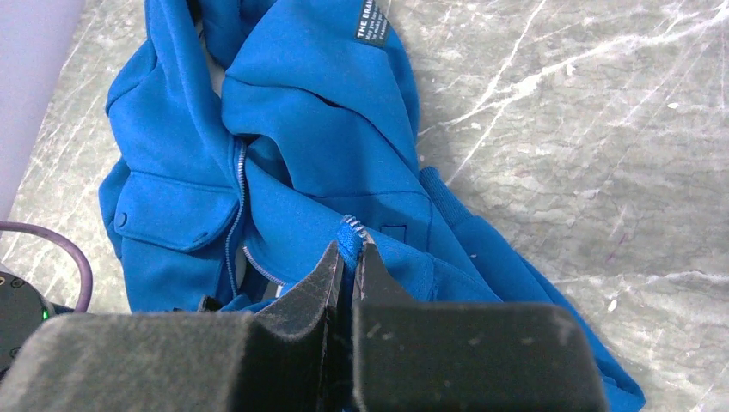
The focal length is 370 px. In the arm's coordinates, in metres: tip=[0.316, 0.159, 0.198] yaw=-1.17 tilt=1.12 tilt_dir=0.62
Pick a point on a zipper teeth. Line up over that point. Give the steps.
Zipper teeth: at (264, 272)
Spot straight below the gripper: (420, 260)
Gap right in the picture ≈ -0.129 m
Gap up in the picture ≈ -0.005 m
Picture right, in the arm's axes = (cos(yaw), sin(yaw)) = (cos(-1.17), sin(-1.17)) = (0.390, -0.921)
Picture up, in the arm's axes = (-sin(yaw), cos(yaw)) = (0.921, 0.390)
Move = gap right × picture right + gap up × picture up = -0.129 × (0.390, -0.921) + (-0.005) × (0.921, 0.390) = (-0.055, 0.117) m
New position = tip + move = (0.316, 0.159) + (-0.055, 0.117) = (0.261, 0.276) m
Length of the move = √((-0.055)² + 0.117²) = 0.129 m
Lined up before the move (within 0.02 m)? 0.129 ≥ 0.02, so no
